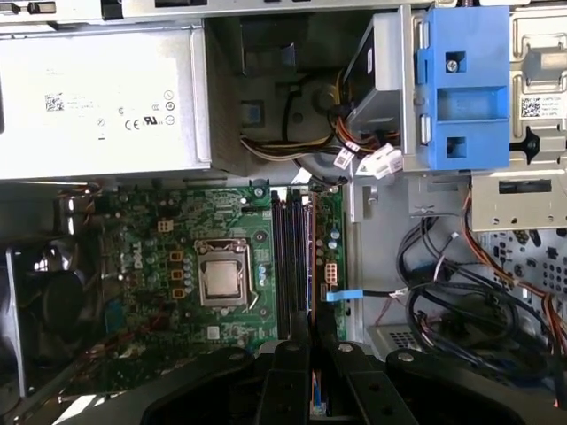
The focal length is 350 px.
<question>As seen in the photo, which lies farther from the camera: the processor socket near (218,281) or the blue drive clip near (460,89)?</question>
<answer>processor socket</answer>
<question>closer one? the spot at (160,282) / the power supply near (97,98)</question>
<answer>power supply near (97,98)</answer>
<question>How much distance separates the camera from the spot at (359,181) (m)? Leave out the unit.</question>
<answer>0.336</answer>
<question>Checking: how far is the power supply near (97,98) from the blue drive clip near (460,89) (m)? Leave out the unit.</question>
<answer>0.196</answer>
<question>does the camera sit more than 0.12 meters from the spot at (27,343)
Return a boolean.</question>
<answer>True</answer>
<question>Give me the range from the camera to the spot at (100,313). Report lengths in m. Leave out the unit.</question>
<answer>0.295</answer>
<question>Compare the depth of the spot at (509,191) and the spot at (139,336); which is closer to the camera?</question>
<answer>spot at (509,191)</answer>
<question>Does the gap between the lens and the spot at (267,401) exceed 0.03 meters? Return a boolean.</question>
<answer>True</answer>
